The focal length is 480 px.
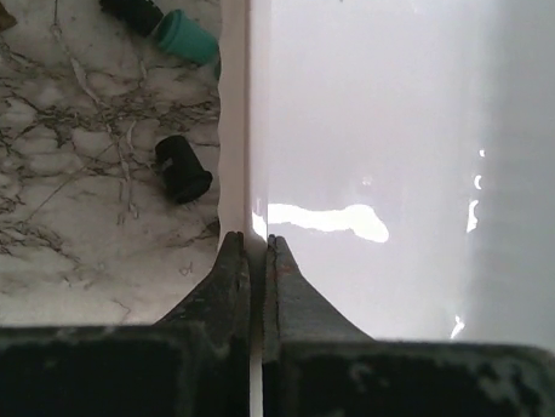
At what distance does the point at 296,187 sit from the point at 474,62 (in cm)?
11.2

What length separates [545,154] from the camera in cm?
22.0

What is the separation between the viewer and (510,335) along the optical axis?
0.232 meters

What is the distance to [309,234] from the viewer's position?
219 mm

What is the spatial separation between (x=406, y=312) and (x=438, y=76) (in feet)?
0.386

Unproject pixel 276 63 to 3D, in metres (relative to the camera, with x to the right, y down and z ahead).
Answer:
(0.000, -0.064, 0.206)

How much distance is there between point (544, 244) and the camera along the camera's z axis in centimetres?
22.3

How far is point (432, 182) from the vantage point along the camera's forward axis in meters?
0.239

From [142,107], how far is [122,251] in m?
0.112

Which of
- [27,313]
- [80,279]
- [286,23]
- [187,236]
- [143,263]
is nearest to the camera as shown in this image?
[286,23]

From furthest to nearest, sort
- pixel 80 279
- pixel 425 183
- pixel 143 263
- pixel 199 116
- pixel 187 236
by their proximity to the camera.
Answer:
pixel 199 116 → pixel 187 236 → pixel 143 263 → pixel 80 279 → pixel 425 183

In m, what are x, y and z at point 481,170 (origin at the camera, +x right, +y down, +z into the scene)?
(0.102, -0.019, 0.238)

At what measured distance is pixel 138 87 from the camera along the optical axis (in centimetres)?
36.1

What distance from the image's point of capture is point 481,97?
234mm

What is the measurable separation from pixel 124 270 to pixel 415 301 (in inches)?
7.50

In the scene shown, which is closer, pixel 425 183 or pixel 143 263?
pixel 425 183

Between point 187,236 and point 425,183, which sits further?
point 187,236

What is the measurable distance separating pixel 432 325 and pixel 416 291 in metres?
0.020

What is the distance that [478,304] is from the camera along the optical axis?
243mm

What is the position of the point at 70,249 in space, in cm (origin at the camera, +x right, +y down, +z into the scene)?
(-13.5, 2.6, 30.7)

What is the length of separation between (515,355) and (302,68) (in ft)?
0.624

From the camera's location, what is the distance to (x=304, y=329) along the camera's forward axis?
0.079m

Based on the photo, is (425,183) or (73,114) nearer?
(425,183)
